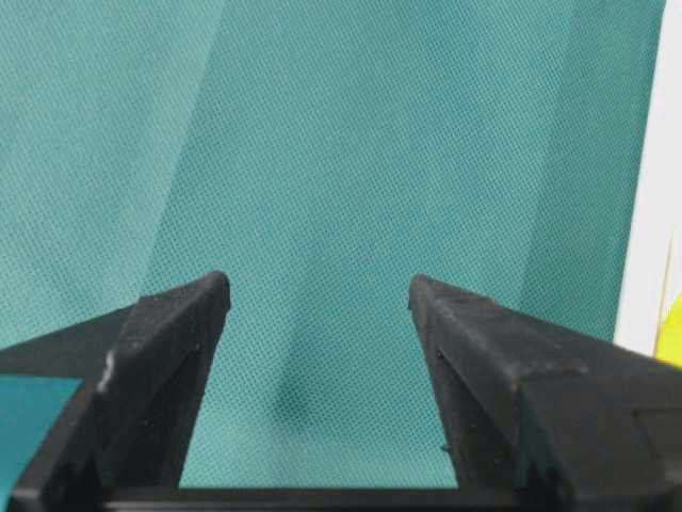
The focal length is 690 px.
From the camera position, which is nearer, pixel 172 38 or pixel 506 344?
pixel 506 344

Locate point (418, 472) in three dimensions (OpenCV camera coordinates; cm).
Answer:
(2.5, 6.4, 21.7)

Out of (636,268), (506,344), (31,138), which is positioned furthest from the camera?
(636,268)

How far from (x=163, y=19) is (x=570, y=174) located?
142 millimetres

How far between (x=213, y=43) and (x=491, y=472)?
15.7 cm

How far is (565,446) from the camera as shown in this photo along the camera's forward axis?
0.265 ft

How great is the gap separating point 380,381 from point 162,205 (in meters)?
0.086

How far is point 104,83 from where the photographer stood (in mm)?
206

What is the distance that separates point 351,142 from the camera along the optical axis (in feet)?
0.727

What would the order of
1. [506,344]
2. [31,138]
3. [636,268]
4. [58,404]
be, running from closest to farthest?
[58,404] < [506,344] < [31,138] < [636,268]

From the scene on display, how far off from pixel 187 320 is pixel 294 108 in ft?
0.367

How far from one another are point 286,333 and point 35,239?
0.253 feet

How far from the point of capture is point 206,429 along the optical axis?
0.669 feet

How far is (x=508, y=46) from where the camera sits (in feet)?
0.777

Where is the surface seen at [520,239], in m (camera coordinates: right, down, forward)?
(0.061, -0.009, 0.231)

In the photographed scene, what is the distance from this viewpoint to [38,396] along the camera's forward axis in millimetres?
82

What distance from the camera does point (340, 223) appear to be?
218 mm

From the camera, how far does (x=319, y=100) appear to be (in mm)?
220

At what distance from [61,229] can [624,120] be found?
19.1cm

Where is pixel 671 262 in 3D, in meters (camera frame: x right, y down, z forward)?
(0.117, -0.001, 0.243)

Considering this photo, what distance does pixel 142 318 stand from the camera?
0.372 ft

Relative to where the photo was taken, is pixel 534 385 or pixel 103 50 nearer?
pixel 534 385

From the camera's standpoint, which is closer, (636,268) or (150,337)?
(150,337)
